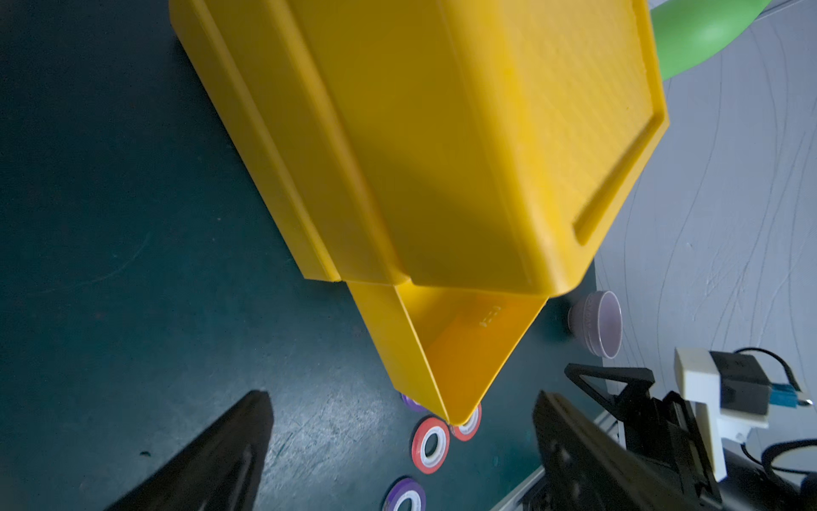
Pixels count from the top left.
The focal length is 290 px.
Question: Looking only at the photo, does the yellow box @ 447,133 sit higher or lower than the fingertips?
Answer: In the photo, the yellow box @ 447,133 appears higher than the fingertips.

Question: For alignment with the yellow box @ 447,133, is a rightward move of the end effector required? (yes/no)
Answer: yes

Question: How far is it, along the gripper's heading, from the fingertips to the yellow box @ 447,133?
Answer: Looks like 24 mm.

